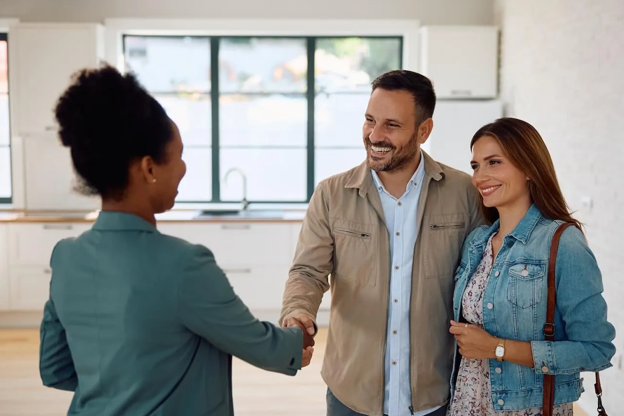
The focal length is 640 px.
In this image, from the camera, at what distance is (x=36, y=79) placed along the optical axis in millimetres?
5272

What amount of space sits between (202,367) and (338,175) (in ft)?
3.27

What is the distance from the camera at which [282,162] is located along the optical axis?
5.84m

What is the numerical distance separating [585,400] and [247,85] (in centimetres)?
371

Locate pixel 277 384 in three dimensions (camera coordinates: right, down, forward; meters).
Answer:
(-0.22, 1.12, 4.05)

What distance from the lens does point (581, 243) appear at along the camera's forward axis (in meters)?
1.61

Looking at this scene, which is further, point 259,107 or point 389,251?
point 259,107

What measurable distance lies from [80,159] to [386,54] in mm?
4853

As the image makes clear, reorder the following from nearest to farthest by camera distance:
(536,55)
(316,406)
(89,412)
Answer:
1. (89,412)
2. (316,406)
3. (536,55)

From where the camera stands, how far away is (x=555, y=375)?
165 centimetres

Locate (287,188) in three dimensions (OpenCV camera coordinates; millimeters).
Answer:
(-223, -178, 5864)

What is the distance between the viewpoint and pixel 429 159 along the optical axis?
201 centimetres

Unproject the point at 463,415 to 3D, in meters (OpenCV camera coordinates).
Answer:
(0.41, 0.56, 1.74)

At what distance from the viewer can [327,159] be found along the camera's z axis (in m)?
5.81

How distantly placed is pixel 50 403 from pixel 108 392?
2894 millimetres

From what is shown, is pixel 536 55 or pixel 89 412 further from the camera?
pixel 536 55

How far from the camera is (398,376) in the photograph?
188 centimetres

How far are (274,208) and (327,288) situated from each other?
384 cm

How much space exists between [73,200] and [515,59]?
12.4 feet

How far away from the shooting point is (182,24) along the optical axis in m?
5.47

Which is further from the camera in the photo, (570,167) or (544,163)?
(570,167)

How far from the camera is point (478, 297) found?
1.73 meters

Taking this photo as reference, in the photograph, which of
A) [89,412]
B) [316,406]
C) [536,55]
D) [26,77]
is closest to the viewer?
[89,412]
